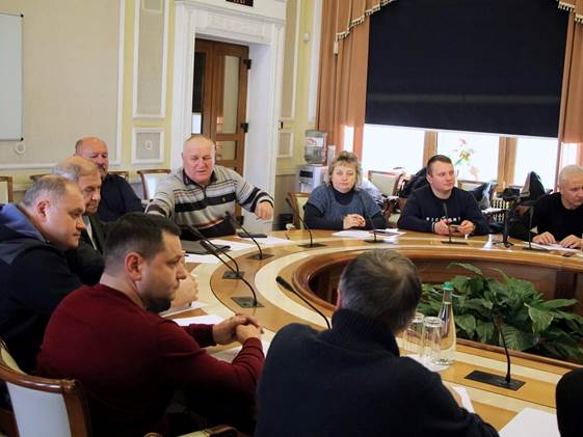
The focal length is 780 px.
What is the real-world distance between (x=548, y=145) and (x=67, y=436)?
6.94 metres

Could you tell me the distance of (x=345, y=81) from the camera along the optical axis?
28.6 feet

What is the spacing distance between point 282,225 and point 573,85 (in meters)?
3.37

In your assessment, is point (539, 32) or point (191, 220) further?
point (539, 32)

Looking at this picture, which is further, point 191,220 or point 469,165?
point 469,165

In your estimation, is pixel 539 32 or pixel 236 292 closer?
pixel 236 292

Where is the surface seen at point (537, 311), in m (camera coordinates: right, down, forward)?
(0.96, 0.36, 3.04)

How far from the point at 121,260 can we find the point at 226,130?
6.21 meters

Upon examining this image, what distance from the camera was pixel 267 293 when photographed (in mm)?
3212

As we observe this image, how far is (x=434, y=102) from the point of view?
8.41m

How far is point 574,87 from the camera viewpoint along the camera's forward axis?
7.27 metres

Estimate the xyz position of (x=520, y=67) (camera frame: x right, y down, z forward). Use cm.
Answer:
(227, -150, 776)

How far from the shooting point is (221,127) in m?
8.07

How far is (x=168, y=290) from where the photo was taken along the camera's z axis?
6.86ft

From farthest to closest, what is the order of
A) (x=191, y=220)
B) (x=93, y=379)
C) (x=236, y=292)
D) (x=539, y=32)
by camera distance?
(x=539, y=32) > (x=191, y=220) > (x=236, y=292) > (x=93, y=379)

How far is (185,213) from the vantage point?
4628mm

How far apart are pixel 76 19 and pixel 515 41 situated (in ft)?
13.9

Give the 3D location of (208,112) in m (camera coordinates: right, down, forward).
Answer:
(-0.83, -1.06, 7.83)

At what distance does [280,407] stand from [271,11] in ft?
22.5

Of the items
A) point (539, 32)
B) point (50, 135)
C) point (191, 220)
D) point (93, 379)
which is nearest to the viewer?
point (93, 379)

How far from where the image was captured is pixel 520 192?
7.07m

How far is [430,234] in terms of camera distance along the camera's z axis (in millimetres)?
5007

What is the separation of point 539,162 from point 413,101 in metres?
1.53
